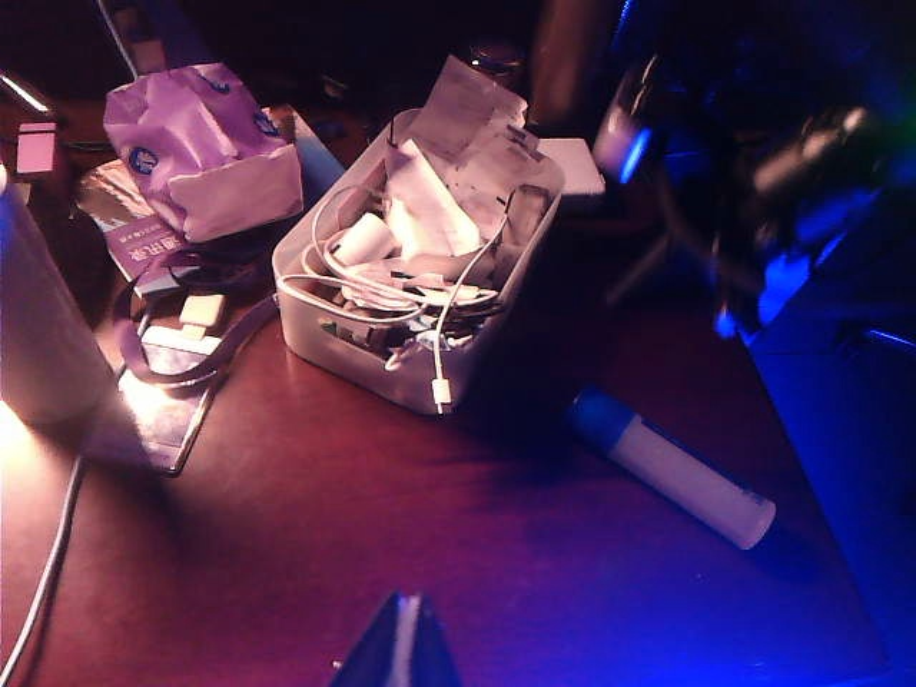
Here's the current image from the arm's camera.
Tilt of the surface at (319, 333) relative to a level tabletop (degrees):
89
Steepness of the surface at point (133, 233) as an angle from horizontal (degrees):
7
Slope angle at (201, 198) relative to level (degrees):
85
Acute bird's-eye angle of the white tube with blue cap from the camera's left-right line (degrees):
35
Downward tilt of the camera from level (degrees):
55
